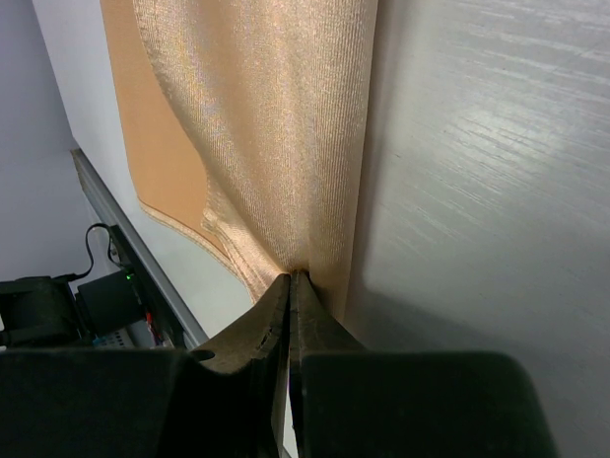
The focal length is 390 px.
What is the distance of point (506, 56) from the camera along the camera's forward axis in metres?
0.066

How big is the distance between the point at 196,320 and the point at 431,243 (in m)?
0.266

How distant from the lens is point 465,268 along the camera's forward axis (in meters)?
0.088

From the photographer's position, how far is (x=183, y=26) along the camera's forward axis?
5.36 inches

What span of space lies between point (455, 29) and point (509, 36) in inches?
0.40

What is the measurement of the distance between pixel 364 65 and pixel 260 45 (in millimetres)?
38

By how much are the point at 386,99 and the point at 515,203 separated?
0.116 ft

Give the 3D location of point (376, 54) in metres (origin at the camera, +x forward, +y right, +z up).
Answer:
(0.086, 0.016, 0.038)

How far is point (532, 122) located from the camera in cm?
6.7

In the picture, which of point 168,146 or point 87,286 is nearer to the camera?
point 168,146

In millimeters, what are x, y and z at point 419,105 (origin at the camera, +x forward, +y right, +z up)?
(81, 24, 26)

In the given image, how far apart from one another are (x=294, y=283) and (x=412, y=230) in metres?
0.049

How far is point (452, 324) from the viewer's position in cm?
9.6

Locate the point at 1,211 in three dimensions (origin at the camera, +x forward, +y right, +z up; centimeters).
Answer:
(56.6, -44.4, 2.5)

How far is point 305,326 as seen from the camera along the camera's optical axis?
9.2cm

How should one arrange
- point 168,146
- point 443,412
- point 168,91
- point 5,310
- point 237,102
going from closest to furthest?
1. point 443,412
2. point 237,102
3. point 168,91
4. point 168,146
5. point 5,310

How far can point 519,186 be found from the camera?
2.84 inches

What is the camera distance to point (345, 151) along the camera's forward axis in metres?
0.099

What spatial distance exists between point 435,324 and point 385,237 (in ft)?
0.085

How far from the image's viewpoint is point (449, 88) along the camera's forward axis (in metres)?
0.076

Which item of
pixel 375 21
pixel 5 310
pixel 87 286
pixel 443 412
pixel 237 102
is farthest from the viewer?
pixel 87 286

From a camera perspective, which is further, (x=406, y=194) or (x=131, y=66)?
(x=131, y=66)

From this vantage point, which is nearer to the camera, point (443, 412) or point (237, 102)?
point (443, 412)
